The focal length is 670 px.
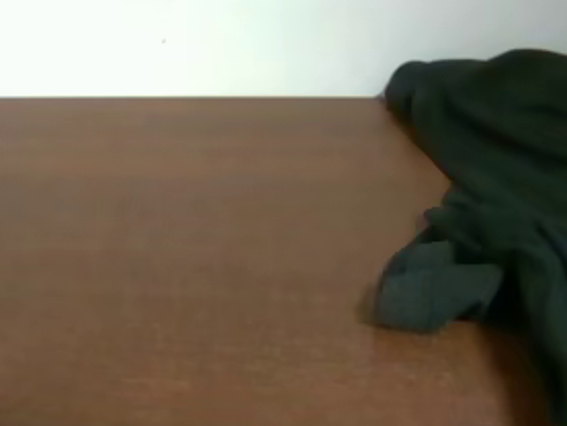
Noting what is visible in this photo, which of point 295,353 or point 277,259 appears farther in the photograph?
point 277,259

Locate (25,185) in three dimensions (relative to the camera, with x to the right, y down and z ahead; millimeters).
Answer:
(-188, -20, 463)

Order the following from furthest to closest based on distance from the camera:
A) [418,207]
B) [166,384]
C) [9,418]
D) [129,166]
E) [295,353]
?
[129,166]
[418,207]
[295,353]
[166,384]
[9,418]

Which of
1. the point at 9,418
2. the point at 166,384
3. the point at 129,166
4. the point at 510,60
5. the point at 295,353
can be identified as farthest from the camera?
the point at 510,60

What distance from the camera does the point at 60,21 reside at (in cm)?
56.8

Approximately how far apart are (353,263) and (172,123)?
232mm

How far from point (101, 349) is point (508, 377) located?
0.645ft

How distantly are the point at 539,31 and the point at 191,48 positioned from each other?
29.3 centimetres

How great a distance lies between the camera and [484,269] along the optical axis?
35.0 centimetres

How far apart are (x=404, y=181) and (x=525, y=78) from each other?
14.4 centimetres

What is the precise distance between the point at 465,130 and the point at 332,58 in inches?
5.70

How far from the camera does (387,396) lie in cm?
31.4

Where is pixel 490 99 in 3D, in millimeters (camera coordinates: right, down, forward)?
(152, -85, 531)

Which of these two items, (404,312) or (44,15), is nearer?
(404,312)

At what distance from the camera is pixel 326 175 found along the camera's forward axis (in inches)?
19.22

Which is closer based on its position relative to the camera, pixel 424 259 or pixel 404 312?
pixel 404 312

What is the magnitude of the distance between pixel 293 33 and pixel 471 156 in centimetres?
19.2

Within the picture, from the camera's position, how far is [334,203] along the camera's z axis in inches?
17.93

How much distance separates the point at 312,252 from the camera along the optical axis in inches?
15.96

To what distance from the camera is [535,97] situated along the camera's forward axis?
53.3 cm

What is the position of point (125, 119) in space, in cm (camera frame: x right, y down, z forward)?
(-13.6, -8.0, 56.0)

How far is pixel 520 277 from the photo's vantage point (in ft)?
1.124

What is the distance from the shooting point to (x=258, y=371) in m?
0.320
